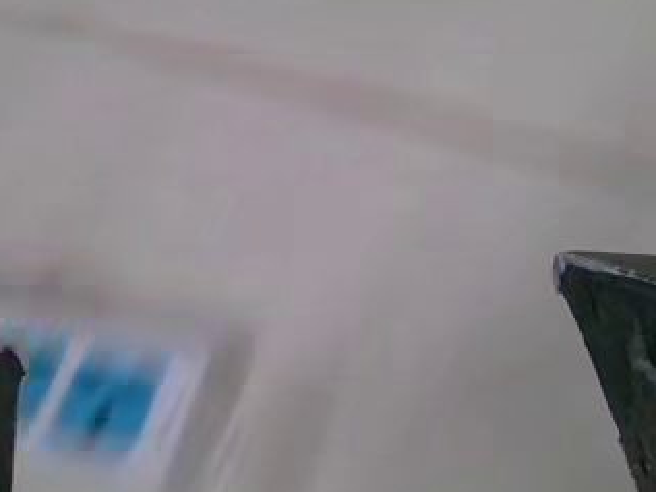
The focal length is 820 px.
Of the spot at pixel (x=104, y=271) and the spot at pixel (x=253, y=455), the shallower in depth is the spot at pixel (x=253, y=455).
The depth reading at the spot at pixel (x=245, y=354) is 27.1 cm.
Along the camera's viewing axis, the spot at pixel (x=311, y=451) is 24.8 cm out.
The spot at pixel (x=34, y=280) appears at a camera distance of 31.0 cm.
